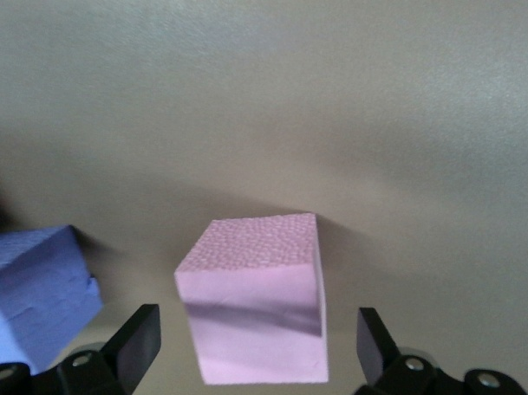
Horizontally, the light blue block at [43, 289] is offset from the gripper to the left.
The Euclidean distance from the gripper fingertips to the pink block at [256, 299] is 0.030 meters.
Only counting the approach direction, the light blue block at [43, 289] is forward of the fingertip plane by 0.022 meters.
